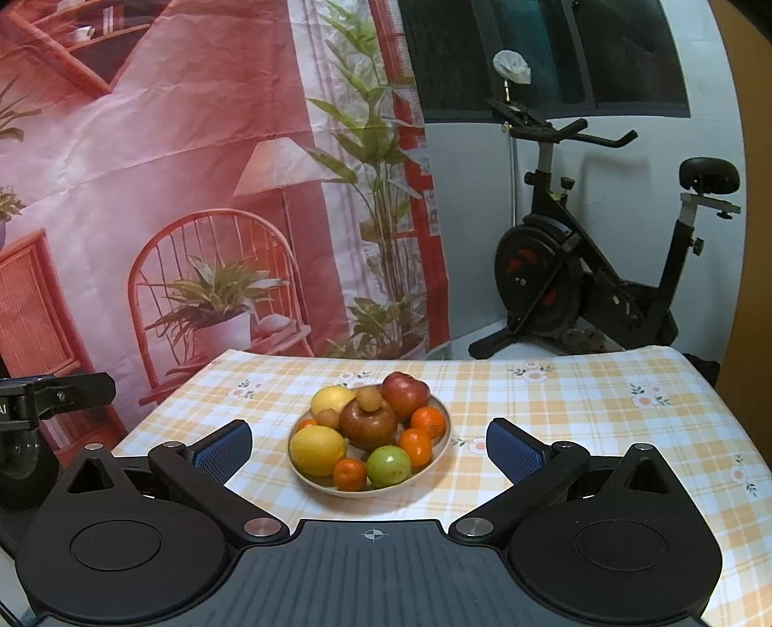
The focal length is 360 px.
Which is the far one, the beige plate or the black exercise bike @ (556, 277)?
Answer:
the black exercise bike
Guess how far the green fruit @ (387, 462) is from the lens. I need it in millimetres.
Answer:
about 336 millimetres
will need to grip the green fruit @ (387, 462), how wide is it
I need it in millimetres.
Answer:
about 43 millimetres
How much distance separates the camera from the small brown fruit @ (368, 397), in millimetres?
Answer:
about 383 millimetres
